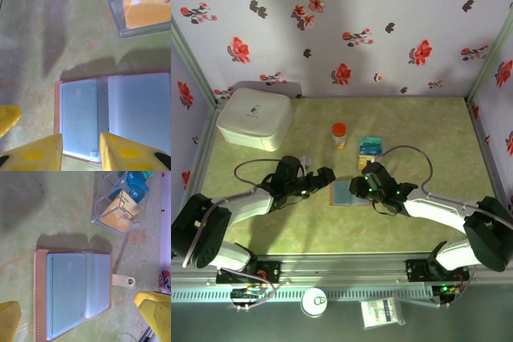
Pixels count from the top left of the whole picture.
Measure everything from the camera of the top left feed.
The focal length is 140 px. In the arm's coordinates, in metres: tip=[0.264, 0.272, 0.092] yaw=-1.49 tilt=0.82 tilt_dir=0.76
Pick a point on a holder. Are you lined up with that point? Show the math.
Holder: pixel (124, 110)
Where the gripper would land if lowered vertically: (116, 128)
Error right in the image ≈ 0.010 m
Error up in the image ≈ 0.018 m
Image right, in the arm's axes = (cos(yaw), sin(yaw)) = (cos(-1.49), sin(-1.49)) = (0.081, -0.997)
Image up, in the arm's axes = (-sin(yaw), cos(yaw)) = (0.997, 0.081)
Move = error right × image right + error up × image up = 0.010 × (0.081, -0.997) + 0.018 × (0.997, 0.081) = (0.019, -0.009) m
Goal = tip + move = (0.264, 0.272) + (0.019, -0.009) = (0.283, 0.263) m
Distance to move = √(0.019² + (-0.009)²) = 0.021 m
Lined up (within 0.02 m)? 0.021 ≥ 0.02, so no
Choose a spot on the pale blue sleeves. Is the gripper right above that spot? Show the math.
Pale blue sleeves: pixel (79, 114)
Where the gripper would land if lowered vertically: (116, 128)
Error right in the image ≈ -0.047 m
Error up in the image ≈ 0.014 m
Image right, in the arm's axes = (cos(yaw), sin(yaw)) = (cos(-1.49), sin(-1.49)) = (0.081, -0.997)
Image up, in the arm's axes = (-sin(yaw), cos(yaw)) = (0.997, 0.081)
Move = error right × image right + error up × image up = -0.047 × (0.081, -0.997) + 0.014 × (0.997, 0.081) = (0.010, 0.048) m
Goal = tip + move = (0.264, 0.272) + (0.010, 0.048) = (0.274, 0.320) m
Distance to move = √(0.010² + 0.048²) = 0.049 m
Lined up (within 0.02 m)? 0.049 ≥ 0.02, so no
